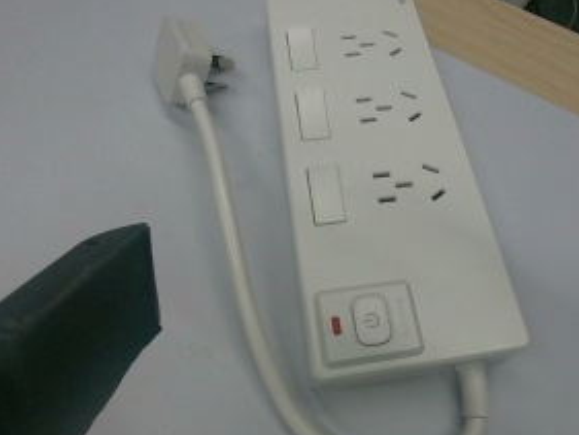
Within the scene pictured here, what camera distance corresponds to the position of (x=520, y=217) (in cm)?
21.2

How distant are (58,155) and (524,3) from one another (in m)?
1.357

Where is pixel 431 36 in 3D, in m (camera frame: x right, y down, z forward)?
(0.098, -0.125, 0.298)

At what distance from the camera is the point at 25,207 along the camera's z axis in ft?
0.744

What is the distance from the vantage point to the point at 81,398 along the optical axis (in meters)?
0.071

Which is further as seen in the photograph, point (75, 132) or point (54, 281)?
point (75, 132)

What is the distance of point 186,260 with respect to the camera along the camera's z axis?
0.211m

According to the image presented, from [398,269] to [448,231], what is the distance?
0.028 meters

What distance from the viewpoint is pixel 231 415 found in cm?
18.1

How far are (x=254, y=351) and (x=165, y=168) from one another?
10.8 centimetres

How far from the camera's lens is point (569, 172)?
22.2cm

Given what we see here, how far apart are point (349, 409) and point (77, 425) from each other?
0.426ft

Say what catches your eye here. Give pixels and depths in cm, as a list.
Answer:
- white plug (182,60): 22.1 cm
- white power strip (388,180): 19.6 cm
- power button (371,322): 16.6 cm
- wooden strip (565,56): 28.7 cm

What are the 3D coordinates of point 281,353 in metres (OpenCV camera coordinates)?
(-0.003, 0.057, 0.190)

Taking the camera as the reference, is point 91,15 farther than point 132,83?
Yes

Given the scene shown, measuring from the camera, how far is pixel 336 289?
0.575ft

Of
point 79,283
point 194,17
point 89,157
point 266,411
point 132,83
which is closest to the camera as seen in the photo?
point 79,283

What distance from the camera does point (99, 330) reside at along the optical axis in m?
0.075
